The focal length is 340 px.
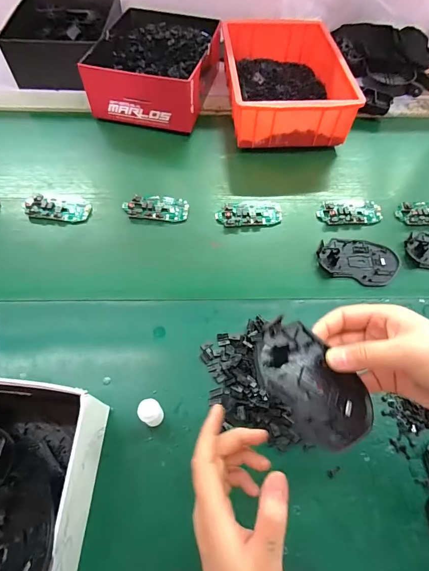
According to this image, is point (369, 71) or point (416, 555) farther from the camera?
point (369, 71)

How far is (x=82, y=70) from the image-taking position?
0.547 meters

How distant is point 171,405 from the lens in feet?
1.237

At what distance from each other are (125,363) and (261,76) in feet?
1.997

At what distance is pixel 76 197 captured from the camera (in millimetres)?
527

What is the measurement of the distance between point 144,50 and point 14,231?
1.392ft

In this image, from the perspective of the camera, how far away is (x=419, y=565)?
1.025 feet

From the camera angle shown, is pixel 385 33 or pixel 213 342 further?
pixel 385 33

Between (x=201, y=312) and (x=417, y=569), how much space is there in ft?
1.093

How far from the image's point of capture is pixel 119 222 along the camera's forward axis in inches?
20.13

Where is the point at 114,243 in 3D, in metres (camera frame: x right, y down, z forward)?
(-0.150, -0.063, 0.507)

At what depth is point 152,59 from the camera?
644 millimetres

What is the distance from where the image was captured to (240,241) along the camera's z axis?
508 millimetres

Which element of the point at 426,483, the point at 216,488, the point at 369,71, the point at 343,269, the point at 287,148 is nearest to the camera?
the point at 216,488

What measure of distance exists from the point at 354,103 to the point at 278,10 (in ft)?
1.298

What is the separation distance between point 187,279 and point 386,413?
30.9 cm

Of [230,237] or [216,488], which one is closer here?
[216,488]

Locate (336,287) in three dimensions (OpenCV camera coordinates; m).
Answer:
(0.167, 0.003, 0.459)

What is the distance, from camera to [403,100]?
2.206 ft

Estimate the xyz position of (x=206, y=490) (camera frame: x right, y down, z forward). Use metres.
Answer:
(-0.006, 0.151, 0.247)

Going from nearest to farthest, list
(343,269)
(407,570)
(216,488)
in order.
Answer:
(216,488), (407,570), (343,269)

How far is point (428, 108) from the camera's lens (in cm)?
66.5

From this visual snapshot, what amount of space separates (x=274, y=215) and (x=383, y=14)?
1.974 feet
